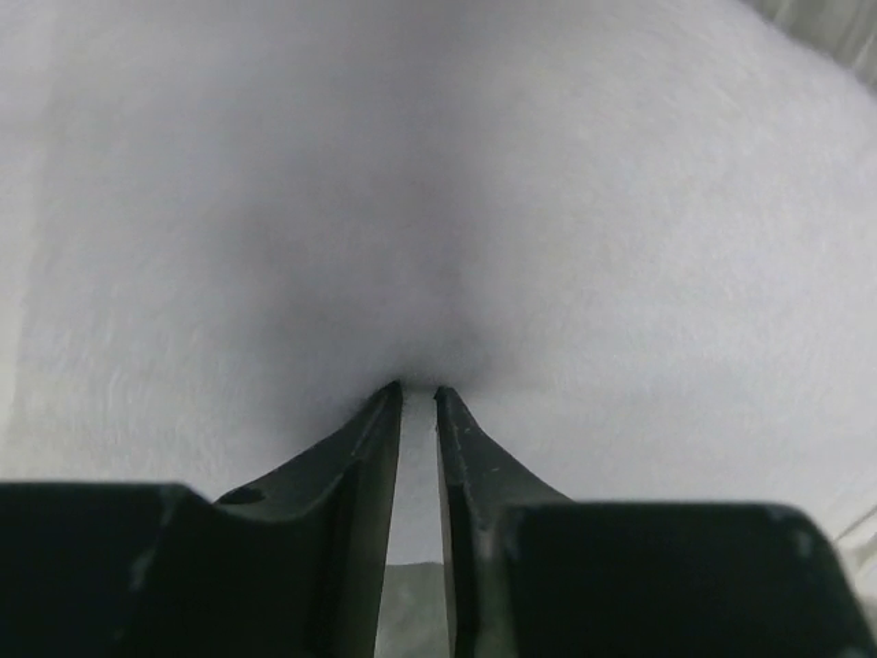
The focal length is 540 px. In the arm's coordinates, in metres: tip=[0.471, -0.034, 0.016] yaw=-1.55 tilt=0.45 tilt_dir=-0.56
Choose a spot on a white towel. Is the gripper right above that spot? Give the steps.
White towel: pixel (589, 213)
Where the gripper would land: (413, 390)
Offset right in the image ~ 0.046 m
Offset up in the image ~ 0.049 m
Image right, in the arm's axes = (cos(yaw), sin(yaw)) = (cos(-1.55), sin(-1.55)) = (0.021, -1.000)
Image up, in the arm's axes = (-sin(yaw), cos(yaw)) = (1.000, 0.021)
Move = offset right * image right + offset up * image up = 0.046 * (0.021, -1.000) + 0.049 * (1.000, 0.021) = (0.050, -0.045) m
Goal = tip + move = (0.471, -0.034) + (0.050, -0.045) = (0.521, -0.079) m
Distance to move = sqrt(0.050**2 + (-0.045)**2) = 0.067 m
Lined up (within 0.02 m)? 0.067 >= 0.02, so no
